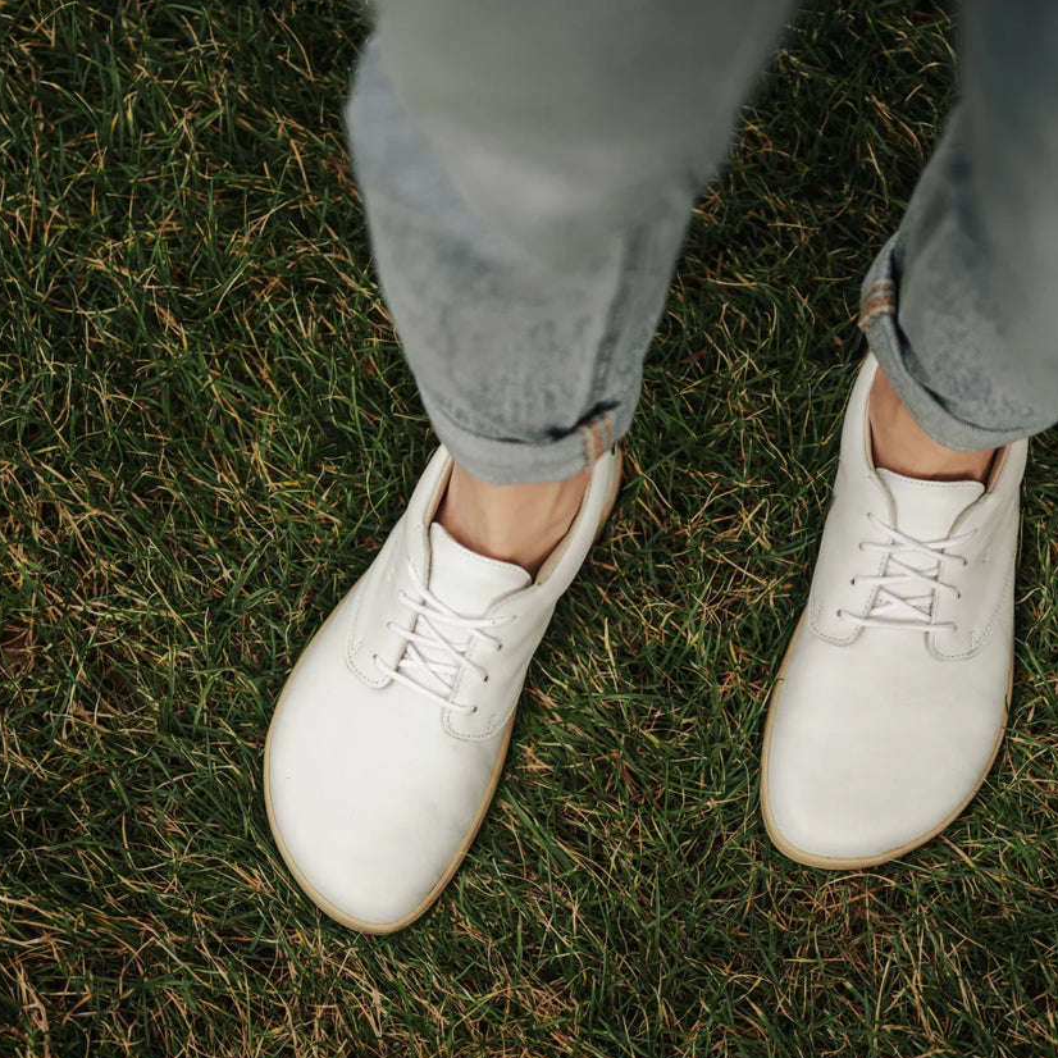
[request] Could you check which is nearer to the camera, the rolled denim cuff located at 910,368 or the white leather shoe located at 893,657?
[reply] I'd say the rolled denim cuff.
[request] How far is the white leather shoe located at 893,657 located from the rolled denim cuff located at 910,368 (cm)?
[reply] It's about 17.3cm.
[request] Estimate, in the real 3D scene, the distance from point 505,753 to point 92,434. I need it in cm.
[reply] Close to 26.2cm.
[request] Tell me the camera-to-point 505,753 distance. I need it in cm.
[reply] Its depth is about 63.1cm.
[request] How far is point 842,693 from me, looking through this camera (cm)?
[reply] 61.4cm or so.
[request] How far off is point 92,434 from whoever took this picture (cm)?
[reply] It's 65.7cm away.
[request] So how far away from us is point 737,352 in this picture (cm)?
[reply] Approximately 66.5cm.
